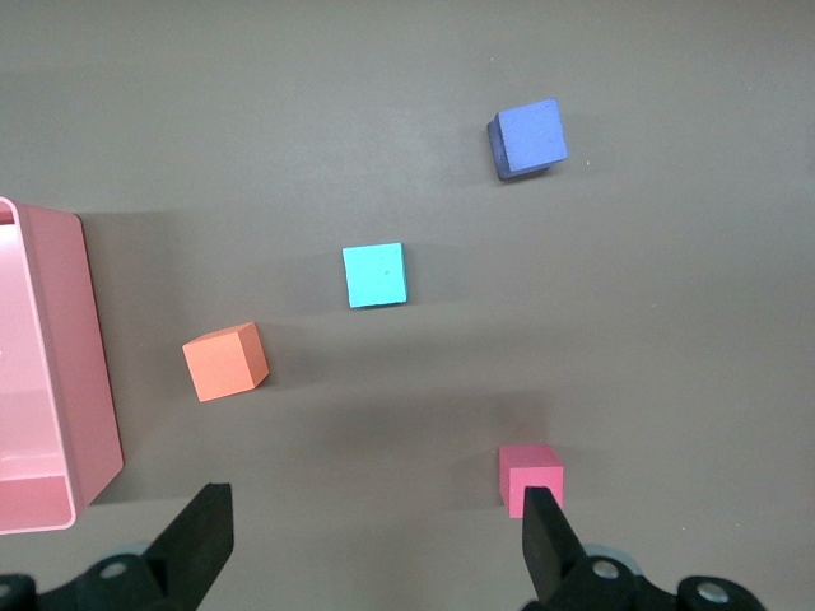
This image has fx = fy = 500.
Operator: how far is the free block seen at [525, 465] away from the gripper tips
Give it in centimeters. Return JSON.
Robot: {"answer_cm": 41.2}
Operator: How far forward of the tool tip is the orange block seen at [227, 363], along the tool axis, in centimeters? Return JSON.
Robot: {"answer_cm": 33.8}
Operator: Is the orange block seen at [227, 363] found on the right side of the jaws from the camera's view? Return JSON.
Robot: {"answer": false}
